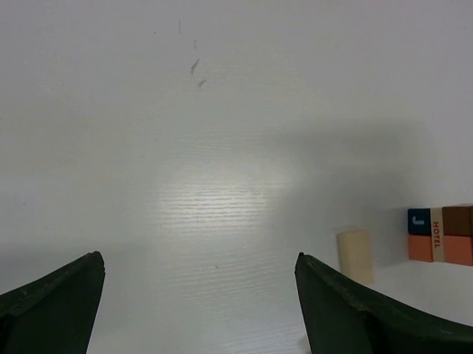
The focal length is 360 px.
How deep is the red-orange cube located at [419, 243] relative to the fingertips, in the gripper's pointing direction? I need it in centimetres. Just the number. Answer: 15.5
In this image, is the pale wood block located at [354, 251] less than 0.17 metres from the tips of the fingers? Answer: no
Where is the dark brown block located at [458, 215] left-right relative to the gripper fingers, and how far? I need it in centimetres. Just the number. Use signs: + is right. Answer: +25.8
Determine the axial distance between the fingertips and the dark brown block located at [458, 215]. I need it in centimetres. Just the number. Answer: 15.0
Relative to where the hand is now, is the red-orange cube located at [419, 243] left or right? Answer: right
